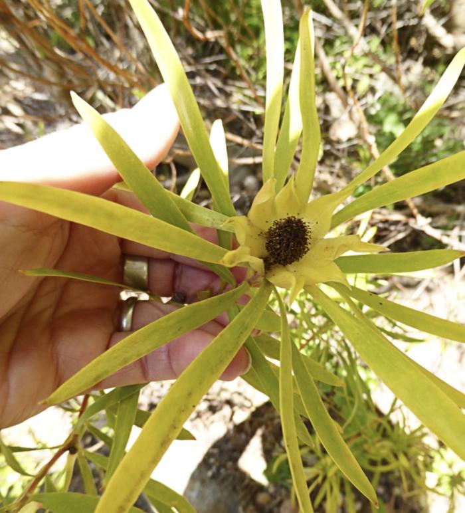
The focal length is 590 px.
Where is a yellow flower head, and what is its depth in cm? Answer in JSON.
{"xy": [292, 239], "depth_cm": 25.9}
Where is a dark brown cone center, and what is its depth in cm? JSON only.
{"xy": [287, 240], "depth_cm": 25.8}
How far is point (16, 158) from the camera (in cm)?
30.9
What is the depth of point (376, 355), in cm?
23.5
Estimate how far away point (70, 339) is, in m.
0.353
